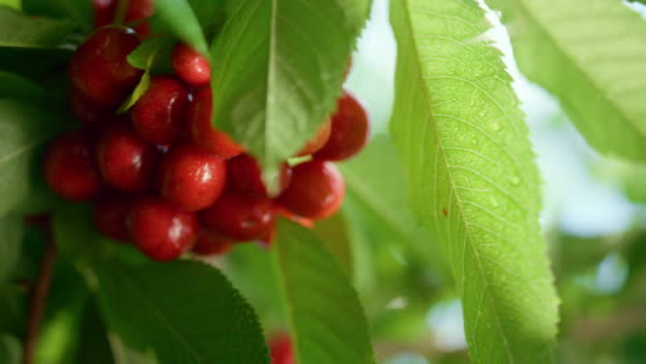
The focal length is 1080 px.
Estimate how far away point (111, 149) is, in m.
0.327
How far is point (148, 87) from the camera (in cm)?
31.0
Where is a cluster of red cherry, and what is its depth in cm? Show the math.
Location: (182, 156)
Edges: (58, 137), (340, 203)
Size in the image = sqrt((340 - 58)^2 + (203 - 137)^2) = 290 px
Real size ≈ 9.0 cm
Distance from the camera = focal length * real size / size in the image = 1080 * 9.0 / 290 = 33.5 cm
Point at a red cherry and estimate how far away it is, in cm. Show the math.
Location: (105, 66)
Edges: (95, 102), (116, 26)
Size in the image = sqrt((116 - 95)^2 + (102 - 26)^2) = 79 px
Real size ≈ 2.3 cm
Distance from the camera = focal length * real size / size in the image = 1080 * 2.3 / 79 = 31.4 cm
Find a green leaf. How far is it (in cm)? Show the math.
Location: (149, 64)
Edges: (123, 112), (164, 37)
Size in the image = sqrt((164 - 123)^2 + (112 - 37)^2) = 85 px
Real size ≈ 2.4 cm
Distance from the camera = focal length * real size / size in the image = 1080 * 2.4 / 85 = 30.5 cm
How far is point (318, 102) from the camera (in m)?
0.269
